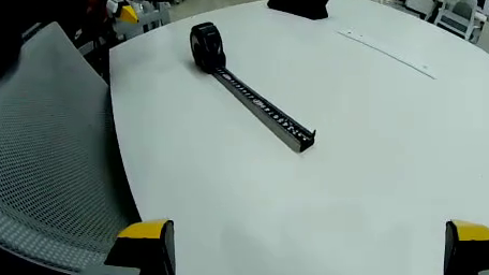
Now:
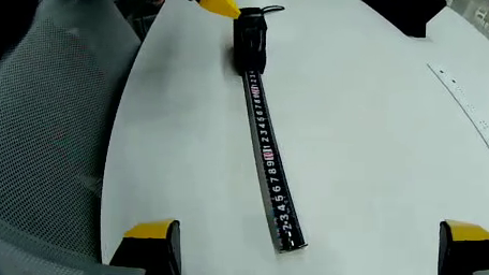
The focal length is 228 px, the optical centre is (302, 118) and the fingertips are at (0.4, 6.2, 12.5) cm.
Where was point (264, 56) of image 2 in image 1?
[223, 56]
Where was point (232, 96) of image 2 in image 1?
[211, 87]
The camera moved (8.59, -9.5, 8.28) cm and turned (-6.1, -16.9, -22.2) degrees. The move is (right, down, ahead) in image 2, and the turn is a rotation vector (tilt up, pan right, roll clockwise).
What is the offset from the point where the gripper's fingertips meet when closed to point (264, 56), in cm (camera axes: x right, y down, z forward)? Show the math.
Same point in image 1: (223, 56)
Lens distortion: small
Without the rotation = (223, 56) rotated by (6.1, 16.9, 22.2) degrees = (323, 20)
Disparity in x = 323 - 264 = 59 px
Pixels from centre = 323 - 302 = 21 px
Depth = (focal length * move right - pixels from centre * move ahead) / disparity = (228 * 8.59 - 21 * 8.28) / 59 = (1958.52 - 173.88) / 59 = 1784.64 / 59 = 30.2 cm
Right of the camera ~ -5.3 cm
Down from the camera ~ -8.5 cm
From the fingertips = (right, down, depth) - fingertips = (-5.3, -8.5, 30.2) - (0.4, 6.2, 12.5) = (-5.7, -14.7, 17.7) cm
Between the fingers? no
